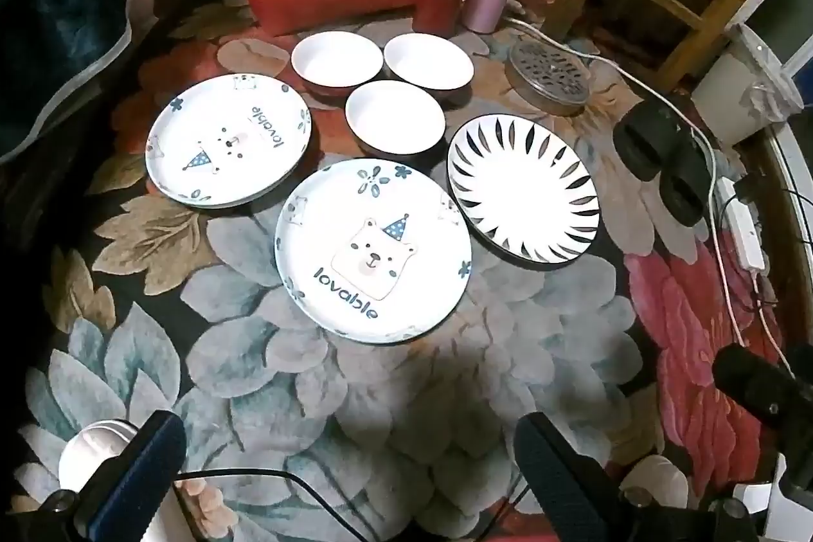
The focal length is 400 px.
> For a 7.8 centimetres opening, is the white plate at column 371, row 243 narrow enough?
no
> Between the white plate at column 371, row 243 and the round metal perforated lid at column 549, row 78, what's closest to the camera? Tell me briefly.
The white plate, it seems.
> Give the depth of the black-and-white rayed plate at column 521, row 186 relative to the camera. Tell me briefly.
Close to 43.1 centimetres.
